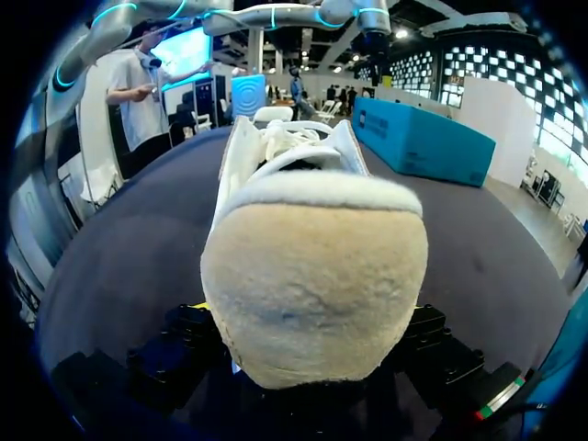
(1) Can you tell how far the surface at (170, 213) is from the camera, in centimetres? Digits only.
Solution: 21.9
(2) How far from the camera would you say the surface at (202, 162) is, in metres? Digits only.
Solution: 0.373
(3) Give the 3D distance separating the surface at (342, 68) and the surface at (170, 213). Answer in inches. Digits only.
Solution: 272.9
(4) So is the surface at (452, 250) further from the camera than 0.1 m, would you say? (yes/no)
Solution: yes
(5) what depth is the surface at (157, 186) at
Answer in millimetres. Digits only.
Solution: 289
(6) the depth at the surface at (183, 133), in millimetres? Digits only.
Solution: 2546
